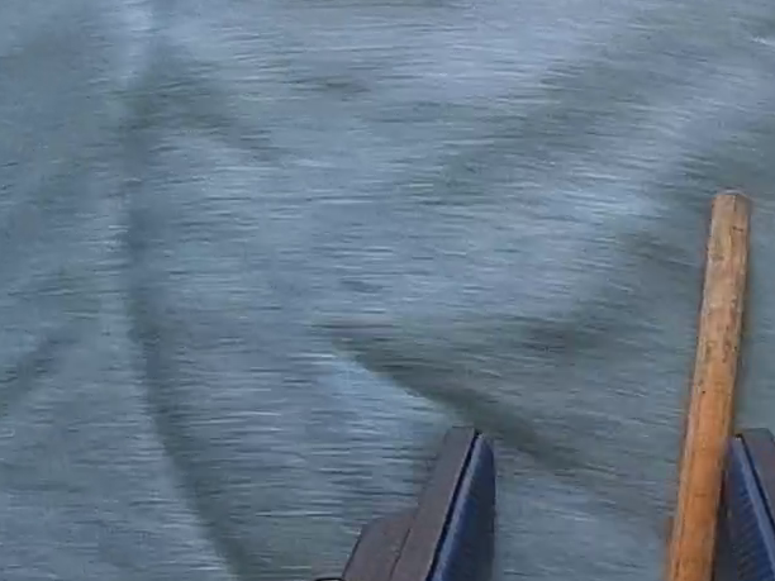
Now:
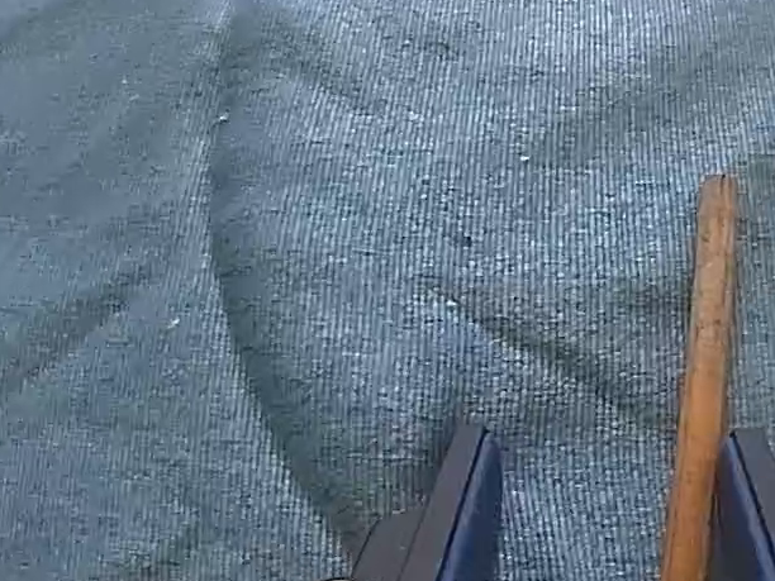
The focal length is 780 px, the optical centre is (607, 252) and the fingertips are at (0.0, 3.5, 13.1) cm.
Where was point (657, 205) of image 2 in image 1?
[561, 237]
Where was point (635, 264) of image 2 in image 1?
[538, 301]
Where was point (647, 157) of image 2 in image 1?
[550, 187]
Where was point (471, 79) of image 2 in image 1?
[372, 118]
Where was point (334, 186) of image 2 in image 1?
[238, 242]
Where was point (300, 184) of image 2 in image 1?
[205, 241]
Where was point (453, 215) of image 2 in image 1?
[354, 263]
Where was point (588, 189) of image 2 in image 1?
[486, 225]
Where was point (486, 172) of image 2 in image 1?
[384, 215]
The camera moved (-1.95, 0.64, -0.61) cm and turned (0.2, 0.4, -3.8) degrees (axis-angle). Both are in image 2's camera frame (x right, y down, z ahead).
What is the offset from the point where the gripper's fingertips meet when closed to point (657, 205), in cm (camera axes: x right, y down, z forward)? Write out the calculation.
Match in image 1: (561, 237)
Lens distortion: small
With the camera's turn undone = (561, 237) rotated by (-0.2, -0.4, 3.8) degrees = (557, 237)
Parallax in x = 557 - 657 = -100 px
Pixels from centre = 557 - 607 = -50 px
Depth = (focal length · move right - pixels from centre · move ahead) / parallax = (780 · (-1.95) - (-50) · (-0.61)) / (-100) = (-1521 - 30.5) / (-100) = -1551.5 / (-100) = 15.5 cm
Right of the camera = (x - centre x) · depth / focal length = (657 - 607) · 15.5 / 780 = 1.0 cm
Down from the camera = (y - centre y) · depth / focal length = (205 - 252) · 15.5 / 780 = -0.9 cm
From the fingertips = (right, down, depth) - fingertips = (1.0, -0.9, 15.5) - (0.0, 3.5, 13.1) = (1.0, -4.4, 2.4) cm
If I closed now, would that point be between the fingertips? no
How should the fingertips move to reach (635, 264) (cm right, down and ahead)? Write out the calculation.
Match in image 1: (538, 301)
Lens distortion: small
With the camera's turn undone = (538, 301) rotated by (-0.2, -0.4, 3.8) degrees = (529, 299)
Parallax in x = 529 - 635 = -106 px
Pixels from centre = 529 - 607 = -78 px
Depth = (focal length · move right - pixels from centre · move ahead) / parallax = (780 · (-1.95) - (-78) · (-0.61)) / (-106) = (-1521 - 47.58) / (-106) = -1568.58 / (-106) = 14.8 cm
Right of the camera = (x - centre x) · depth / focal length = (635 - 607) · 14.8 / 780 = 0.5 cm
Down from the camera = (y - centre y) · depth / focal length = (264 - 252) · 14.8 / 780 = 0.2 cm
From the fingertips = (right, down, depth) - fingertips = (0.5, 0.2, 14.8) - (0.0, 3.5, 13.1) = (0.5, -3.3, 1.7) cm
If I closed now, would that point be between the fingertips? no
